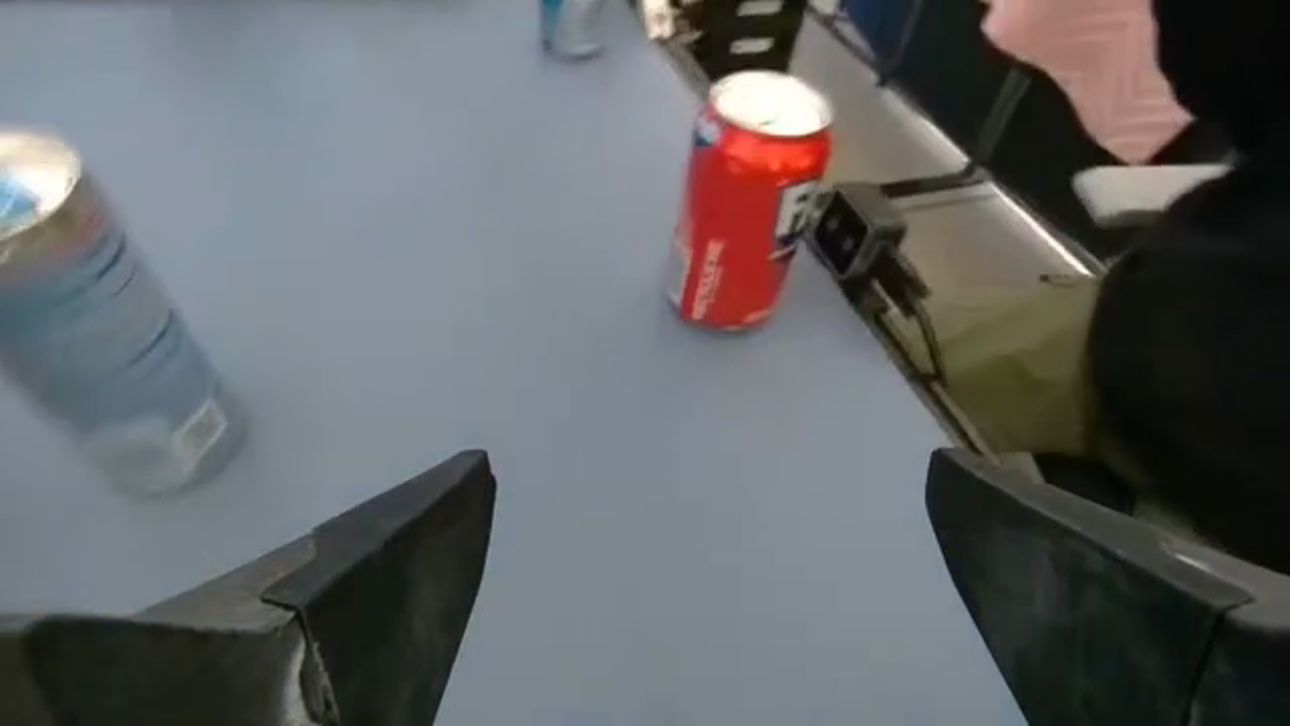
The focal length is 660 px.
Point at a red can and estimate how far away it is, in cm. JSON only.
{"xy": [758, 158], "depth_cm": 28.8}
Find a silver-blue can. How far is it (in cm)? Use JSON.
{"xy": [101, 353], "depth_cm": 21.3}
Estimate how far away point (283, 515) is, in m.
0.28
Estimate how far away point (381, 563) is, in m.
0.07
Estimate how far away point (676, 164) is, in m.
0.48
